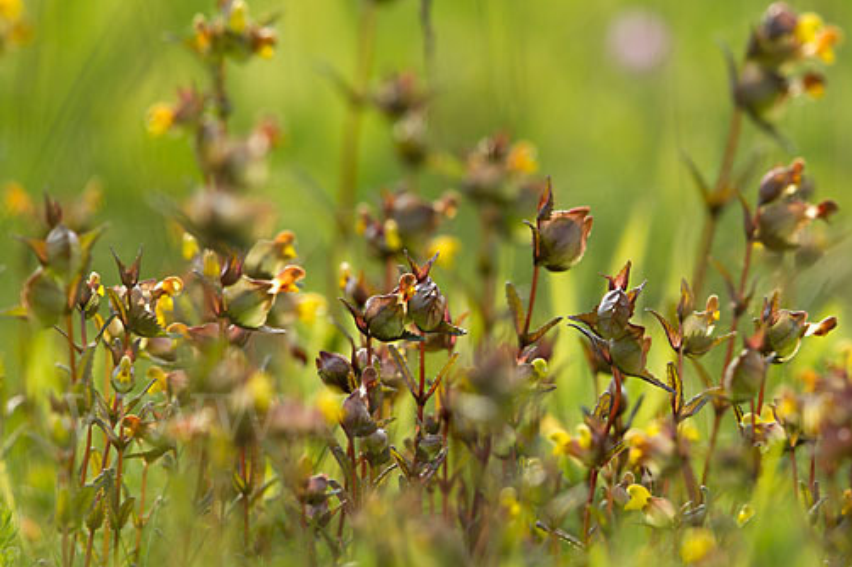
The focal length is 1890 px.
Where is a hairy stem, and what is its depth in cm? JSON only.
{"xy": [717, 202], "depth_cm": 44.2}
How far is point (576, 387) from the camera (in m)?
0.47
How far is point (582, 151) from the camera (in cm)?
71.4
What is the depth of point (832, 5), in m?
0.71
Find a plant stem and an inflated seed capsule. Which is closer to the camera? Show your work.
Plant stem: pixel (357, 114), depth ≈ 53.1 cm
Inflated seed capsule: pixel (562, 238), depth ≈ 36.3 cm
Comparison: 36.3 < 53.1
Closer: inflated seed capsule
